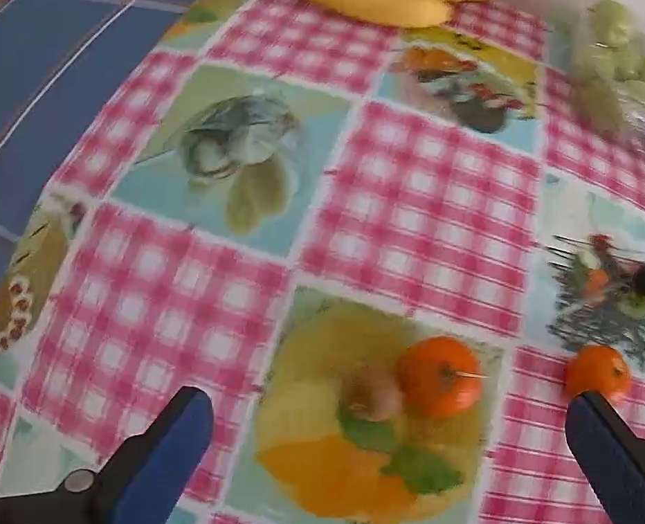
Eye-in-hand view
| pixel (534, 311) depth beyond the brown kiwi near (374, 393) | 40 mm. |
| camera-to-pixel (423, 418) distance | 193 mm. |
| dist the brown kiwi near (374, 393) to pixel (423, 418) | 37 mm. |
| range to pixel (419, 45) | 295 mm. |
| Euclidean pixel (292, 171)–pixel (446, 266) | 102 mm. |
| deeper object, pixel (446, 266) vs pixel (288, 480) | Pixel (446, 266). |
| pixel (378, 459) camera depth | 185 mm. |
